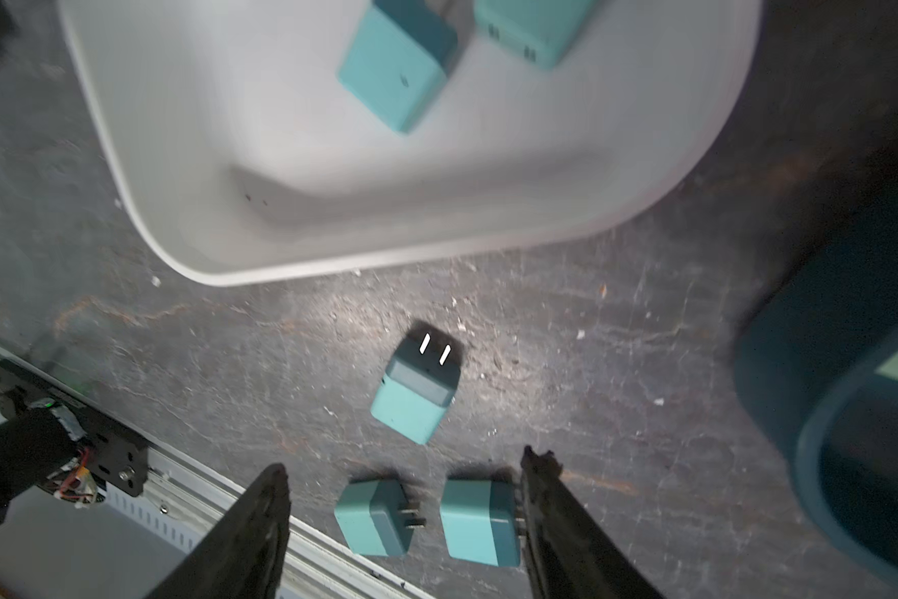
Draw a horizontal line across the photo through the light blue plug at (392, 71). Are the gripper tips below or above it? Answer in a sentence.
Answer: The gripper tips appear below the light blue plug at (392, 71) in the photo.
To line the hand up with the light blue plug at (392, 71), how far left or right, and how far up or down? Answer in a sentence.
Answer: Aligning the claw with the light blue plug at (392, 71) in the tool frame takes 0.006 m to the left and 0.106 m up.
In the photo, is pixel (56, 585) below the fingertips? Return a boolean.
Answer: True.
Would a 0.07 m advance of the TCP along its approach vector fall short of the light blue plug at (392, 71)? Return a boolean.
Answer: True
